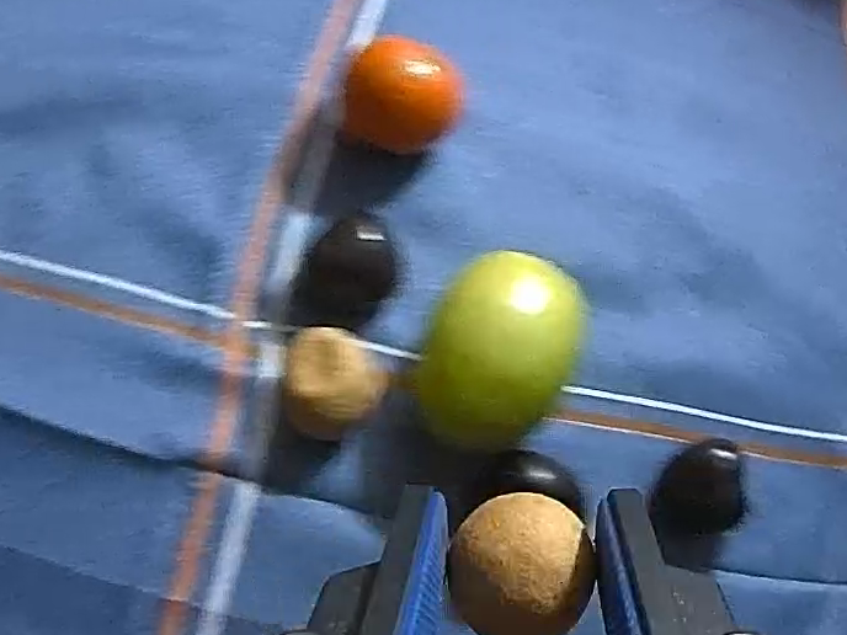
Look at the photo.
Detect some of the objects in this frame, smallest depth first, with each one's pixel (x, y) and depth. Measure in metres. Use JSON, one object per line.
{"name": "green apple", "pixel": [502, 340], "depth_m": 0.172}
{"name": "black olive", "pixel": [512, 470], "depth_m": 0.177}
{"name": "black olive", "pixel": [701, 490], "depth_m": 0.190}
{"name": "black olive", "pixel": [344, 277], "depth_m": 0.190}

